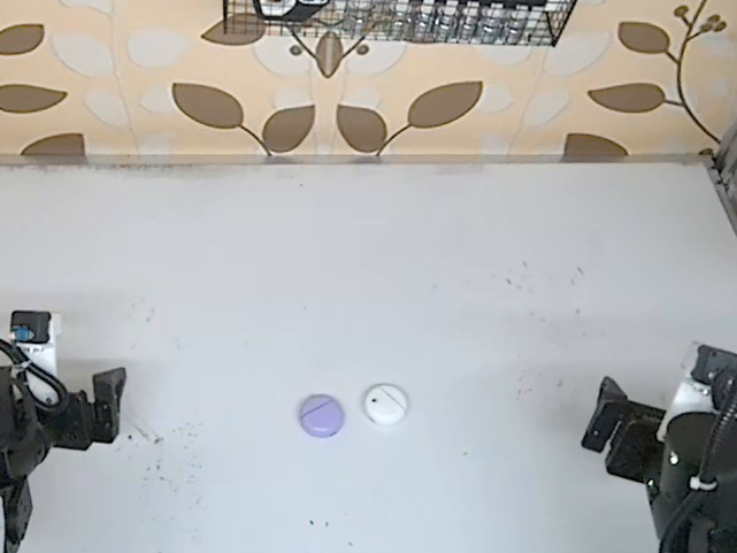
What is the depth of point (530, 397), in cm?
98.9
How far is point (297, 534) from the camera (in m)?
0.885
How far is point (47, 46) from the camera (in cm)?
111.3
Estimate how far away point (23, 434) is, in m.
0.760
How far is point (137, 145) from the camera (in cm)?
124.6
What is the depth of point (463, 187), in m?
1.205
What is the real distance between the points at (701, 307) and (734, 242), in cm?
13.4
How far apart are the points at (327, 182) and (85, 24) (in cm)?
39.4
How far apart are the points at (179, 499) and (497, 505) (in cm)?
34.1
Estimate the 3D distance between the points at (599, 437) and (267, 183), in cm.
60.1
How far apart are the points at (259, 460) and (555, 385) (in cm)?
36.0
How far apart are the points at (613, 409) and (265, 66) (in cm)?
62.9
